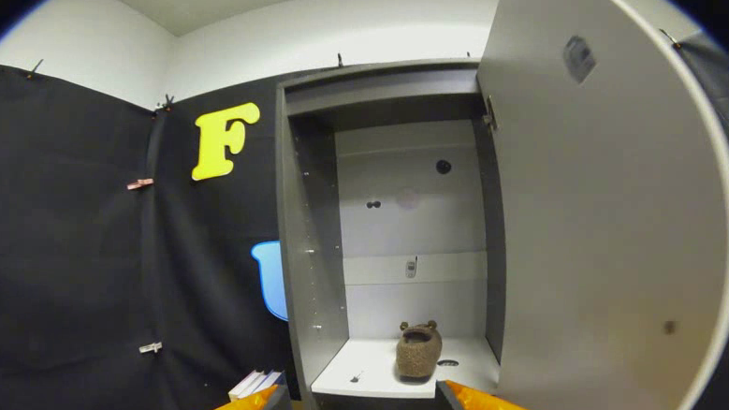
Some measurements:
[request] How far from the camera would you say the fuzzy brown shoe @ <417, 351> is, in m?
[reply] ~0.459 m
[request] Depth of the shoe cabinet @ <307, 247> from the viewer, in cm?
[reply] ~54.4 cm
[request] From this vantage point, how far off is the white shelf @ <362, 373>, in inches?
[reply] ~18.9 in
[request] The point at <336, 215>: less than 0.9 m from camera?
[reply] Yes
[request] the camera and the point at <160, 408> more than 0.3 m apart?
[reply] Yes
